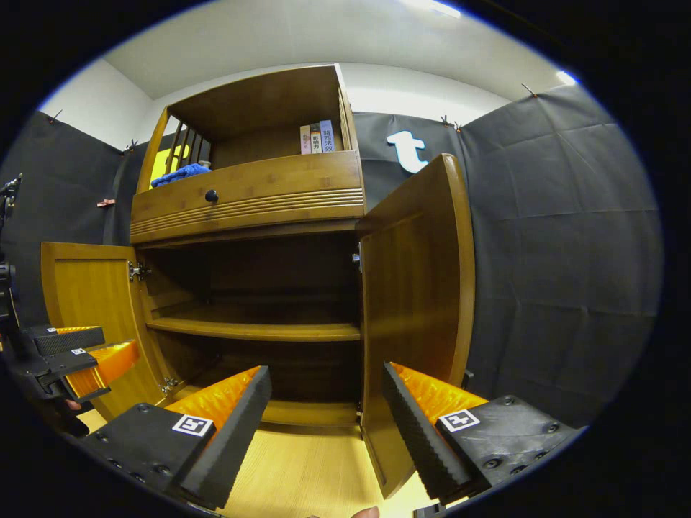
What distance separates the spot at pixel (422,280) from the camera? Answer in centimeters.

16.9 centimeters.

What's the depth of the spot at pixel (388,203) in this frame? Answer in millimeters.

226 millimeters.

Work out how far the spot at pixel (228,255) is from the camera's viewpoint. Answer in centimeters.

77.5 centimeters.

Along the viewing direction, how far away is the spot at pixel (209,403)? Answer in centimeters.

7.8 centimeters.

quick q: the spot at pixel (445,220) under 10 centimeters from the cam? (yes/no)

No.

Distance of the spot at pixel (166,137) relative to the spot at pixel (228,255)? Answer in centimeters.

93.8 centimeters.

